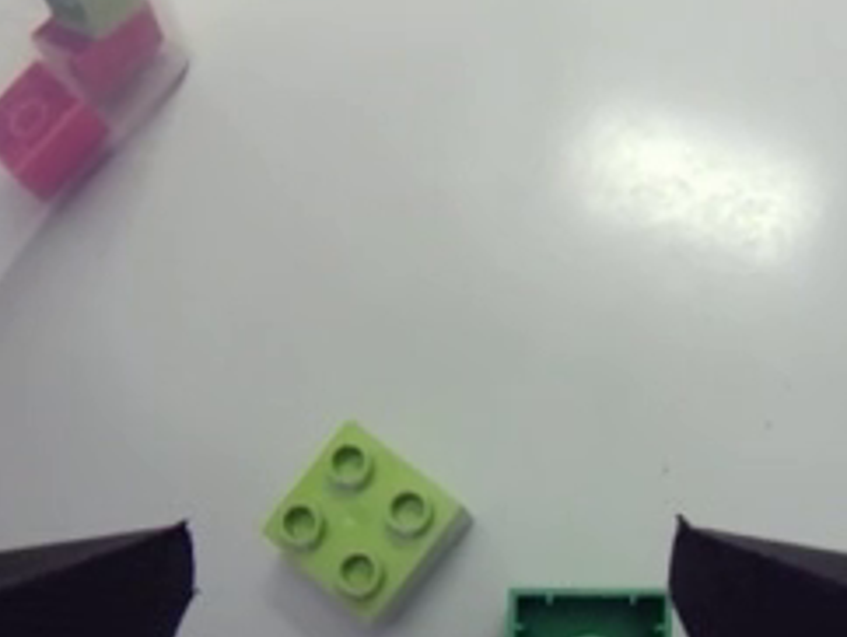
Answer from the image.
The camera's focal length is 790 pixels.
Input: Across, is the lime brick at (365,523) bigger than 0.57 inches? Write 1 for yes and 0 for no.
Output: 1
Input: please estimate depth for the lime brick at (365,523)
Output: 6.3 inches
